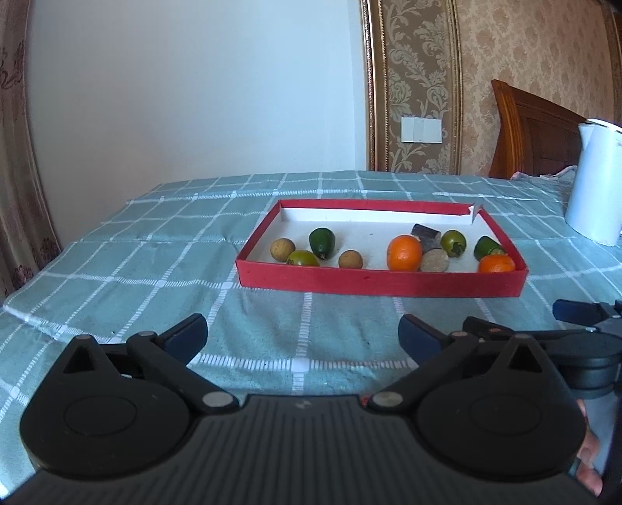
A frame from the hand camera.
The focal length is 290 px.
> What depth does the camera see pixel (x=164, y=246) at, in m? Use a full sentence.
Looking through the camera, pixel (x=164, y=246) is about 0.400 meters away.
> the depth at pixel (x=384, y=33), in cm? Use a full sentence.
From the lens, pixel (x=384, y=33) is about 72.3 centimeters away.
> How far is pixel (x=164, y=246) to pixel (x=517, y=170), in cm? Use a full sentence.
The straight-line distance between pixel (x=164, y=246) and pixel (x=517, y=170) is 125.2 centimeters.
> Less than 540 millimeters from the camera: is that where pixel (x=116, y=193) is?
Nope
